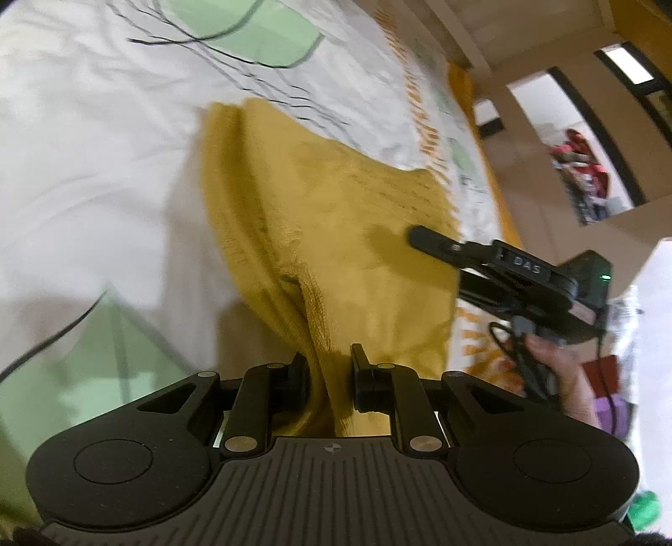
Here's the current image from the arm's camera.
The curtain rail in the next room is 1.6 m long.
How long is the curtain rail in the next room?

1.6 m

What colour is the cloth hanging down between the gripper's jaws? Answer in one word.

Yellow

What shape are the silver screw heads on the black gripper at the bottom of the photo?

The silver screw heads are round.

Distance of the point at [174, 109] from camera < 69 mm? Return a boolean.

False

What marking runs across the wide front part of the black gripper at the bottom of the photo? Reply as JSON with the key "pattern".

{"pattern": "parallel ridges"}

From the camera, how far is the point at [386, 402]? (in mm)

The camera is 103 mm from the point at [386, 402].

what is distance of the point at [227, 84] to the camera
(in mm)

Close to 196 mm.

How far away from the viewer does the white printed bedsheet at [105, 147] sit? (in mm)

Looks like 116 mm.

